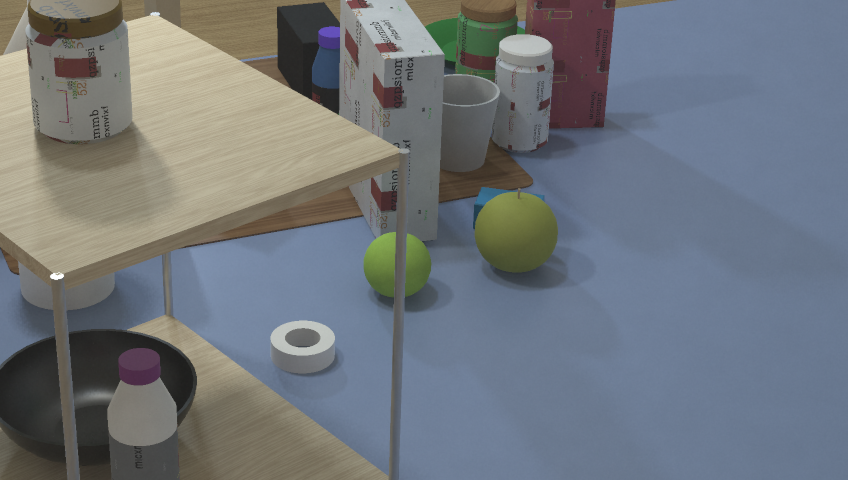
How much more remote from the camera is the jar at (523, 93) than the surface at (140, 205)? By about 73 cm.
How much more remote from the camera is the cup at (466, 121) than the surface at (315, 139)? By about 59 cm.
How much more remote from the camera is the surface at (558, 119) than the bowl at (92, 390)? By about 51 cm.
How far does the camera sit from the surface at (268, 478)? About 138 cm from the camera.
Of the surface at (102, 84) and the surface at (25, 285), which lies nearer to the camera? The nearer one is the surface at (102, 84).
